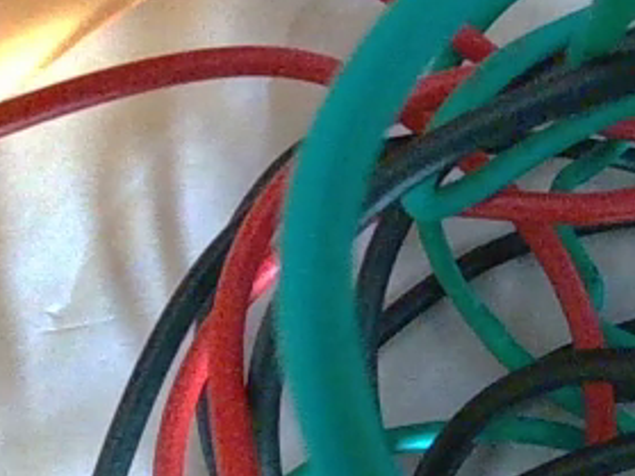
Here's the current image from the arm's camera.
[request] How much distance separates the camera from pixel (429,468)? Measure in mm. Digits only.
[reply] 95
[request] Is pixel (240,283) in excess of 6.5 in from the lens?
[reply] No.
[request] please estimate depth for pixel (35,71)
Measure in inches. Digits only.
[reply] 4.7
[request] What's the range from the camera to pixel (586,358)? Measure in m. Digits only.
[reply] 0.092
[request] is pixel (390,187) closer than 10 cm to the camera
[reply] Yes.
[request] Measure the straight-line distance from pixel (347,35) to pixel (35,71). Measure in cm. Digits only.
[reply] 4.2
